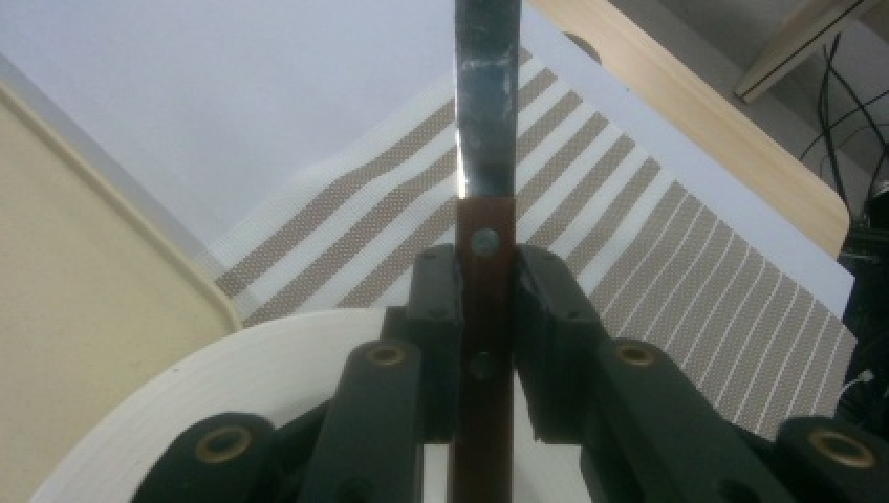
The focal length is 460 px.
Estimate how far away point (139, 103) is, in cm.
22.8
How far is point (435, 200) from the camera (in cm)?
24.7
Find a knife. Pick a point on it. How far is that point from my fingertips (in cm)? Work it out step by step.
Where the fingertips would meet: at (479, 278), depth ≈ 11.2 cm
Knife: at (485, 273), depth ≈ 8.9 cm
Ahead = object depth − fingertip depth = 8.9 − 11.2 = -2.3 cm
Right of the fingertips ≈ -0.1 cm
Down from the fingertips ≈ -0.2 cm
Distance = √(ahead² + right² + down²) = √((-2.3)² + (-0.1)² + (-0.2)²) = 2.3 cm
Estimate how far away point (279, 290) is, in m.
0.210
